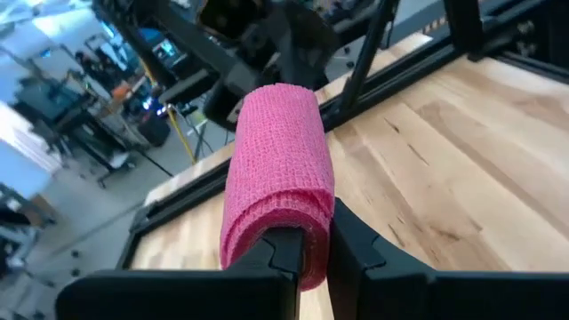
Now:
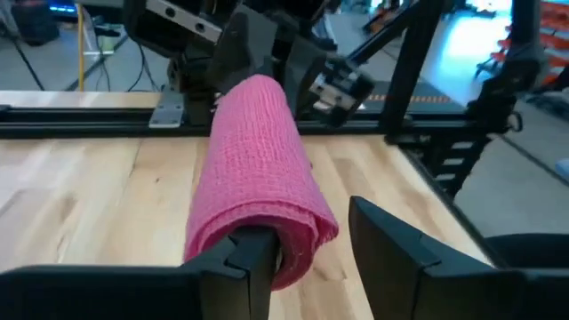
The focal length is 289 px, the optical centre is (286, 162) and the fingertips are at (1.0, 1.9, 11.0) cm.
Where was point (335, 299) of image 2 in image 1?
[477, 255]
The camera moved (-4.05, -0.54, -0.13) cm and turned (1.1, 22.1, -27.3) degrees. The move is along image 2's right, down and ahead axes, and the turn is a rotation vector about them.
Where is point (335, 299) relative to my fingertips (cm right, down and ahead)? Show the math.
Match in image 1: (477, 255)
Lens distortion: small
Without the rotation = (477, 255) rotated by (-1.1, -22.1, 27.3) degrees = (294, 293)
Shift in x = 294 - 335 = -41 px
Pixels from centre = 294 - 286 = 8 px
Depth = (focal length × move right - pixels from centre × move ahead) / shift = (289 × (-4.05) - 8 × (-0.13)) / (-41) = (-1170.45 - (-1.04)) / (-41) = -1169.41 / (-41) = 28.5 cm
Right of the camera = (x - centre x) × depth / focal length = (335 - 286) × 28.5 / 289 = 4.8 cm
Down from the camera = (y - centre y) × depth / focal length = (299 - 162) × 28.5 / 289 = 13.5 cm
Offset = (right, down, depth) - fingertips = (4.8, 13.5, 28.5) - (1.0, 1.9, 11.0) = (3.8, 11.6, 17.5) cm
Would the fingertips close on that exact spot? no
